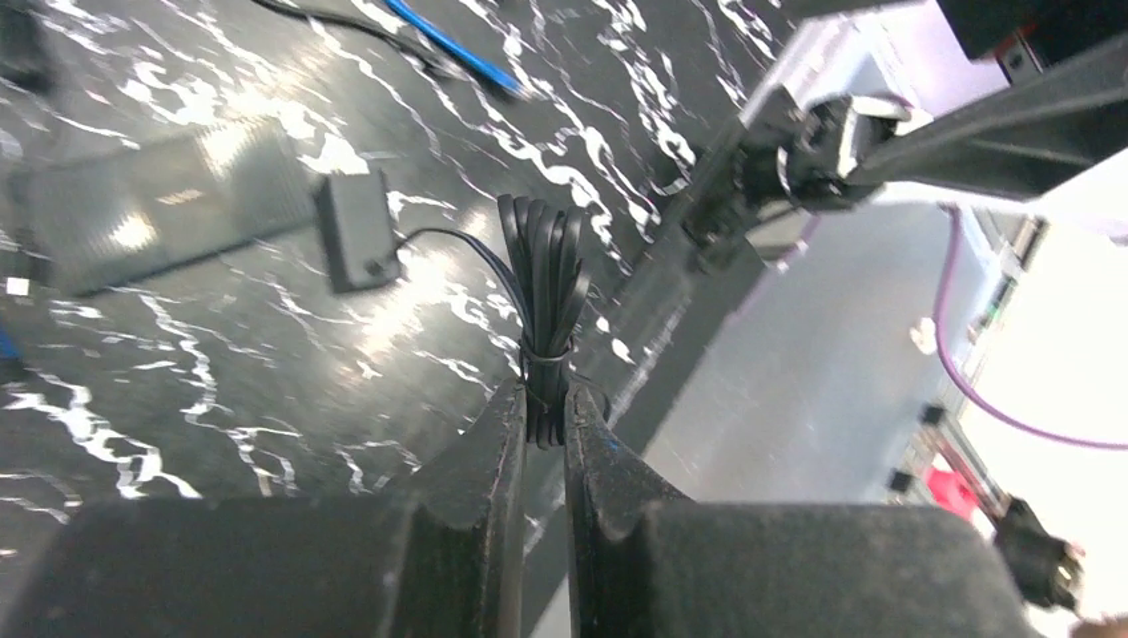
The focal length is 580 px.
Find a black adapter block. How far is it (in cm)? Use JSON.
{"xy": [354, 215], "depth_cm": 39.0}
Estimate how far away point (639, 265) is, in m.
0.52
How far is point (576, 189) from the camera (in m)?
0.48
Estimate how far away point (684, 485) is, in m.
0.57
